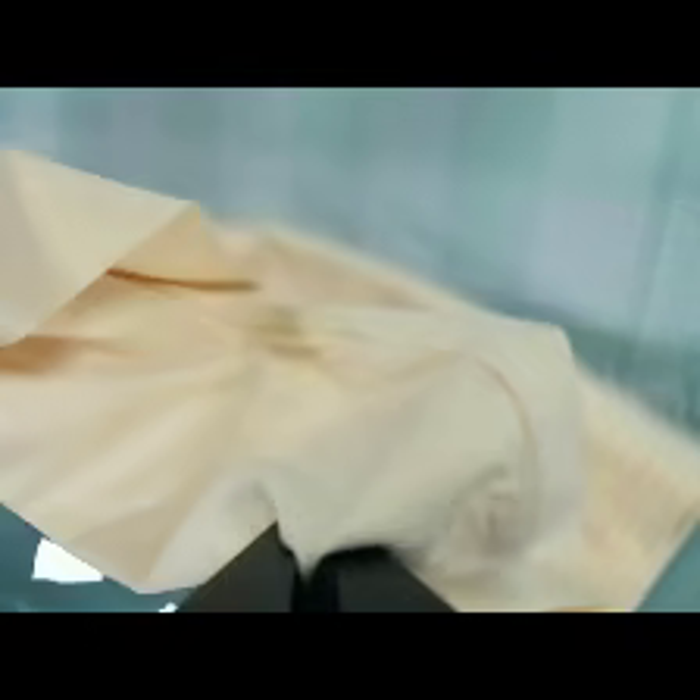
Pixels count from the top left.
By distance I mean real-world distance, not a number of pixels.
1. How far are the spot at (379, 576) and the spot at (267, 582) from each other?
Roughly 2.3 cm
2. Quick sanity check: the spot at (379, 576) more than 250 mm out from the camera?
No
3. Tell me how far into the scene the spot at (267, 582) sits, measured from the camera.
Roughly 14.4 cm
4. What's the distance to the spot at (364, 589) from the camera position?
Roughly 14.2 cm
